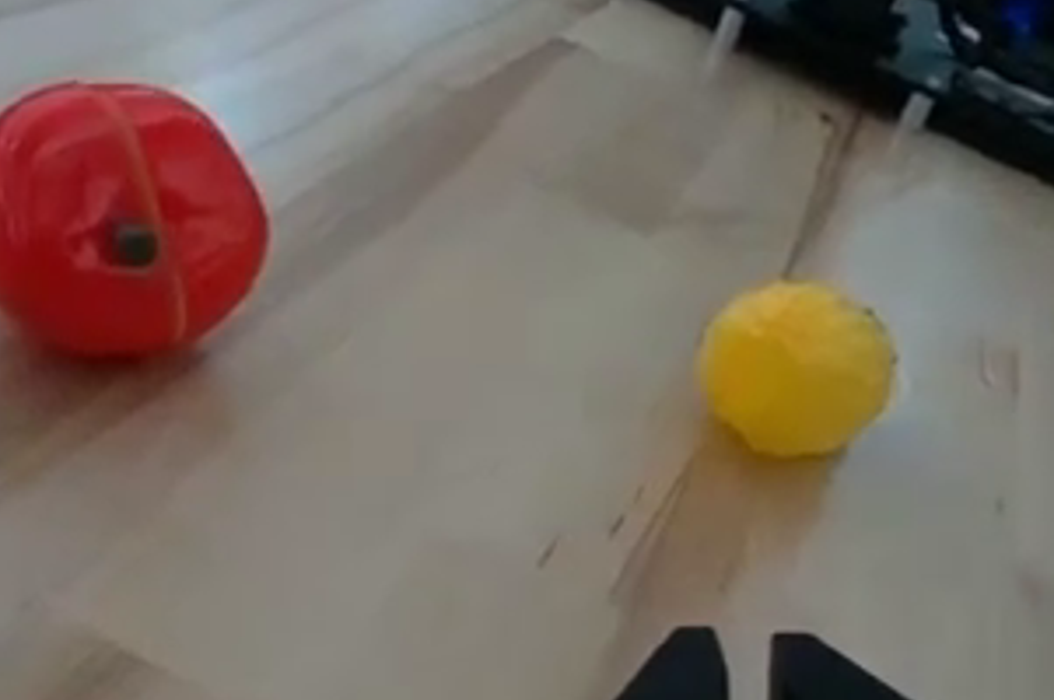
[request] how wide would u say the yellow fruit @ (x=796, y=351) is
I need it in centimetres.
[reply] around 4.6 centimetres
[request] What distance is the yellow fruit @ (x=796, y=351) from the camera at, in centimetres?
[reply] around 28.6 centimetres
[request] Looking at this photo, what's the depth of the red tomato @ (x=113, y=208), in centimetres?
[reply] around 22.2 centimetres
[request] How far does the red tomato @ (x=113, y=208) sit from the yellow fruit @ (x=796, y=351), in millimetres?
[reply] around 157 millimetres
